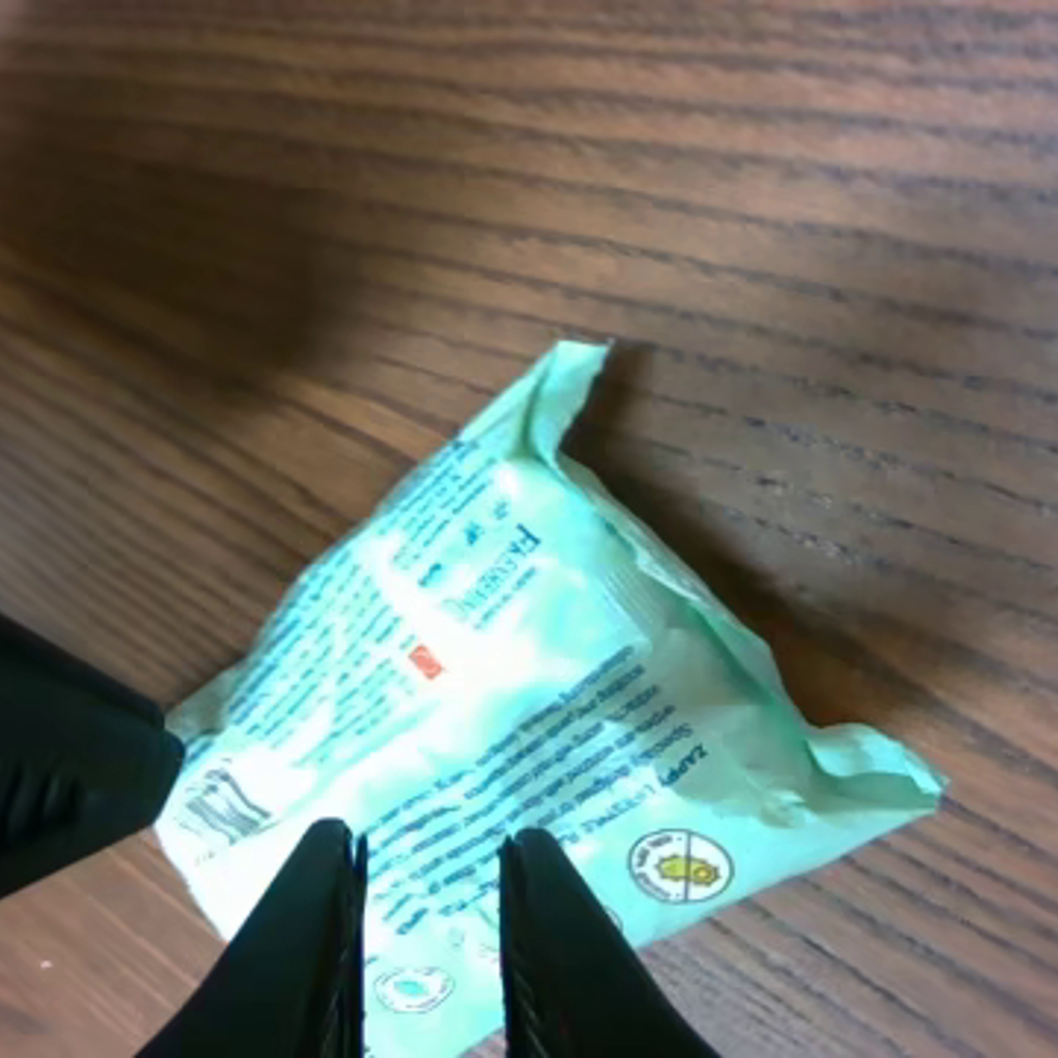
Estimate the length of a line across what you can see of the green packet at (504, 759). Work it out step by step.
True size ≈ 7.1 cm
Edge pixels: (339, 547), (648, 943)
Size in pixels = √((648 - 339)² + (943 - 547)²) = 502 px
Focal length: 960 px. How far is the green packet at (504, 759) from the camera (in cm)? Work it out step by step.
Depth = focal length × true size / size in pixels = 960 × 7.1 / 502 = 13.6 cm
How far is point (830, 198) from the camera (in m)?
0.131
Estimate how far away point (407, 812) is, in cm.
14.0
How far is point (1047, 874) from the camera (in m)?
0.127
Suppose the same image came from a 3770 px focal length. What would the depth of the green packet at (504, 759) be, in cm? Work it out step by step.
Depth = focal length × true size / size in pixels = 3770 × 7.1 / 502 = 53.3 cm
